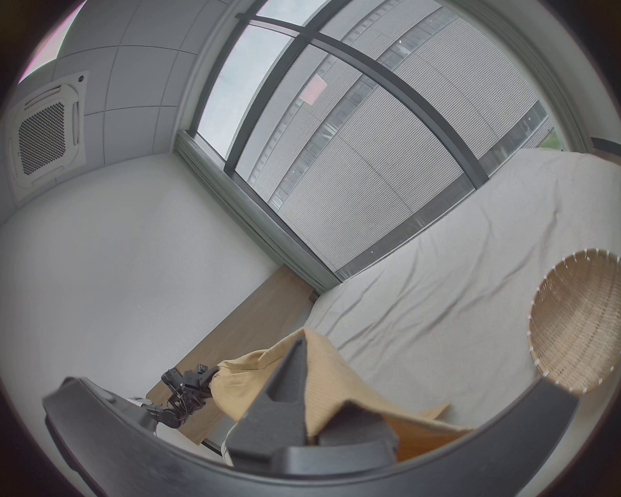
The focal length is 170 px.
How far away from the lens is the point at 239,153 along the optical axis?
147.2 cm

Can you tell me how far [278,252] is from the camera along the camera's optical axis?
156.0cm

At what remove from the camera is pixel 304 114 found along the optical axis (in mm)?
1108

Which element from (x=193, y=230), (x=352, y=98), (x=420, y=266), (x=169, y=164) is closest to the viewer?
(x=420, y=266)

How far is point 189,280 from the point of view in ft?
3.476

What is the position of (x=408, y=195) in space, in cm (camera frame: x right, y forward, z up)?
(70.4, 106.7, 38.4)

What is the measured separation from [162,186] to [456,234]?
2375 millimetres

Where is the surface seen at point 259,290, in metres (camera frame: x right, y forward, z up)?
(-0.412, 1.326, -0.341)

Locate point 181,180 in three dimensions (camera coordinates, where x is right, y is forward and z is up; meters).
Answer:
(-1.413, 1.493, 0.759)

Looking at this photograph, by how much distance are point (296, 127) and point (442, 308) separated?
4.916 feet

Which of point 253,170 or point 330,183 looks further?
point 253,170

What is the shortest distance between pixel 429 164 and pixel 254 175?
5.004ft

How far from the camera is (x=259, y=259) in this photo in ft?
5.090

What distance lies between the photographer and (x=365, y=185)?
1179 millimetres

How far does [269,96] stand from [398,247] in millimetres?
1617

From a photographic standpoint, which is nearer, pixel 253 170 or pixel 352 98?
pixel 352 98

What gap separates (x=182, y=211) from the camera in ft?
4.344

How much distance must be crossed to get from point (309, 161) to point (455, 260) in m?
1.212

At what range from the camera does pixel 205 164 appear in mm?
1459

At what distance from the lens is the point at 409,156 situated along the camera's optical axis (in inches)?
37.57

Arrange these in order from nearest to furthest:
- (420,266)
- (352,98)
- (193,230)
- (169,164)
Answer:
(420,266), (352,98), (193,230), (169,164)

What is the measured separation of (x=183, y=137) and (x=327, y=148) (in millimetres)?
1723

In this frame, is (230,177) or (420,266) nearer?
(420,266)
